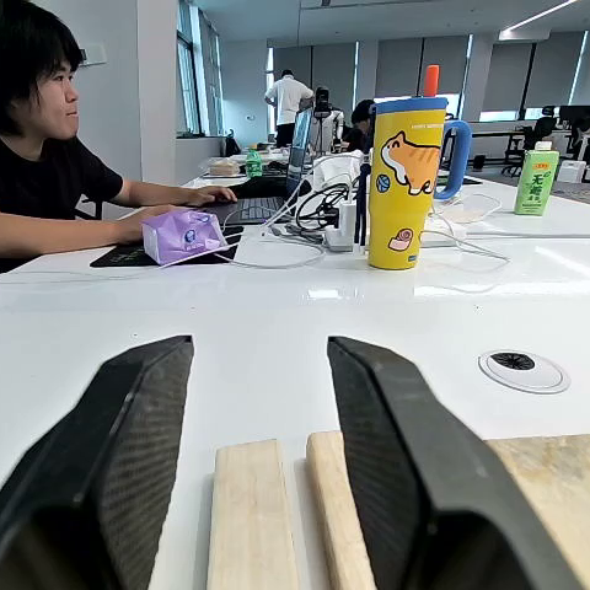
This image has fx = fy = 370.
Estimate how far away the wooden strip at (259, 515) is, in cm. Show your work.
Real size ≈ 3.5 cm
Opposite edges: (212, 515), (289, 515)
Apparent size = 289 - 212 = 77 px
Distance from the camera = focal length · real size / apparent size = 370 · 3.5 / 77 = 16.8 cm
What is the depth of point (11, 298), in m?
0.492
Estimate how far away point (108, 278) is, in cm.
55.2
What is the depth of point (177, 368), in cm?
8.7
